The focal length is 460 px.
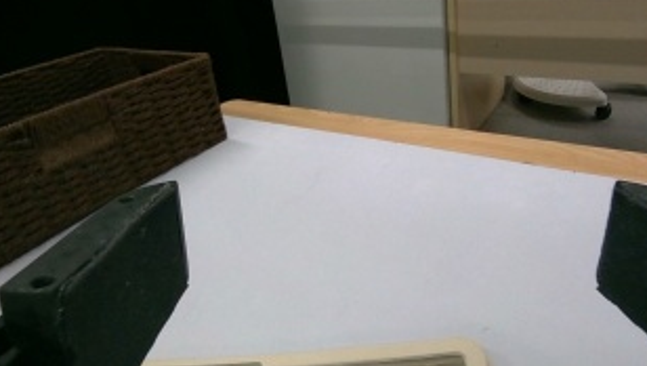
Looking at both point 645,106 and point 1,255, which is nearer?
point 1,255

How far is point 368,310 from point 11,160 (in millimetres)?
359

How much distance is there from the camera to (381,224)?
413 millimetres

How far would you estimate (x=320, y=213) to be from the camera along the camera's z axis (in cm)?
44.4

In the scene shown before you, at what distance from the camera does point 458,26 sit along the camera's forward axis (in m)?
1.490

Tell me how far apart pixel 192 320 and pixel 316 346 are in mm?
103

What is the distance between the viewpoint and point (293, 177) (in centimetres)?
51.6

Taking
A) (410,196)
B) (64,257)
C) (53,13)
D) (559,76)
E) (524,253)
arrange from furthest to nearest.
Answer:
(559,76) > (53,13) > (410,196) > (524,253) > (64,257)

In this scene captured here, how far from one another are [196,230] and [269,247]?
0.296 ft

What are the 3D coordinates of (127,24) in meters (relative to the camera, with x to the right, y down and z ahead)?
(-0.533, -0.433, 1.261)

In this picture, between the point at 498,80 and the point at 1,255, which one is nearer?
the point at 1,255

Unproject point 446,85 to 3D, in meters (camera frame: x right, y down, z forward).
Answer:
(0.434, -0.344, 1.574)

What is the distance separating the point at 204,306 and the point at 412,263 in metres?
0.166

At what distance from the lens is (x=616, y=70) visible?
1.264 m

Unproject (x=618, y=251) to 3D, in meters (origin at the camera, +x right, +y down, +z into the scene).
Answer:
(0.058, 0.013, 0.086)

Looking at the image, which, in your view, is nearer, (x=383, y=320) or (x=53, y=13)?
(x=383, y=320)

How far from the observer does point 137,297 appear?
78 mm

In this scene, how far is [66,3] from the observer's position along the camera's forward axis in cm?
112.8

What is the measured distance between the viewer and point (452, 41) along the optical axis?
4.941 ft

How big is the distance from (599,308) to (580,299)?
0.012 metres

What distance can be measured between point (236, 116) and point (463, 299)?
50.5cm

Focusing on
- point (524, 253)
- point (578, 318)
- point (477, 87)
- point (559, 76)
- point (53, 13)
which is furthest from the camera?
point (477, 87)

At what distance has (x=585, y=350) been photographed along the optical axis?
26.8cm
